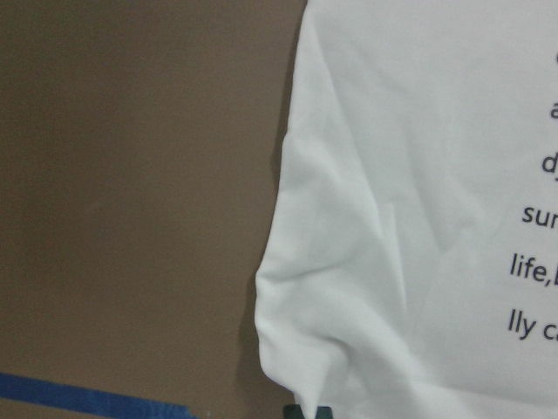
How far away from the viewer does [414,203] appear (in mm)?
170

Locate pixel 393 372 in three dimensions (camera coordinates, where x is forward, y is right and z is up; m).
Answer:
(0.166, 0.047, -0.065)

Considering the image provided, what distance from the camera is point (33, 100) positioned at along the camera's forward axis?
0.162 meters

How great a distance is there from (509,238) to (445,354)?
56 millimetres

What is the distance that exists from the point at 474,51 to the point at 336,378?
5.83 inches

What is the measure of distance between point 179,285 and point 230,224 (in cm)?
3.2

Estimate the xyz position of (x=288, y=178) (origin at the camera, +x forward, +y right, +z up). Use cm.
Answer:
(16.7, 0.4, 1.4)

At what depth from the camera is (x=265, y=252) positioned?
0.545ft

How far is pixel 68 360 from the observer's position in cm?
16.2

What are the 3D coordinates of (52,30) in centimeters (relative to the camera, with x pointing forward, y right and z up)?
(16.3, -9.2, 7.4)

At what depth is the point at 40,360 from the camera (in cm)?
16.2

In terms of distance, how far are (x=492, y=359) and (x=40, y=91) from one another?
0.709ft

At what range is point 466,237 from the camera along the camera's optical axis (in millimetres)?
171

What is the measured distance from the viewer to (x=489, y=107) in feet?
0.560

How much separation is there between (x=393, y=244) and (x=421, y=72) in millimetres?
73

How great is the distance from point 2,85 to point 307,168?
12.7 centimetres

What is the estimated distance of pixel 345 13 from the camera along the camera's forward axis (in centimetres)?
16.7

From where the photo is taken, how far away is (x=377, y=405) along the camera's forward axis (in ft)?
0.549
